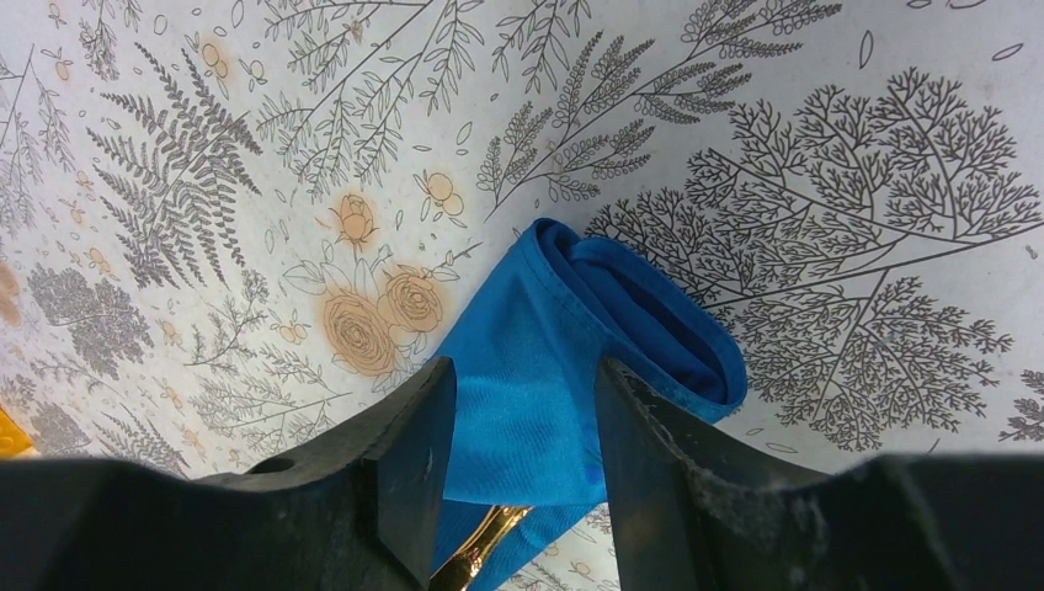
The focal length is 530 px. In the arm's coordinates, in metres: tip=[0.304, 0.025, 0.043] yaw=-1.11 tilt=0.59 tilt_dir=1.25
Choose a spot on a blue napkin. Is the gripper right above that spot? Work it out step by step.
Blue napkin: at (574, 304)
Where the gripper would land: (554, 332)
Offset right in the image ≈ 0.007 m
Offset up in the image ≈ 0.011 m
Image right, in the arm's axes = (cos(yaw), sin(yaw)) = (cos(-1.11), sin(-1.11)) = (0.445, -0.896)
Image up, in the arm's axes = (-sin(yaw), cos(yaw)) = (0.896, 0.445)
Move = offset right × image right + offset up × image up = 0.007 × (0.445, -0.896) + 0.011 × (0.896, 0.445) = (0.013, -0.001) m
New position = tip + move = (0.304, 0.025) + (0.013, -0.001) = (0.317, 0.024) m
Distance to move = √(0.013² + (-0.001)²) = 0.013 m
Lined up (within 0.02 m)? 0.013 < 0.02, so yes
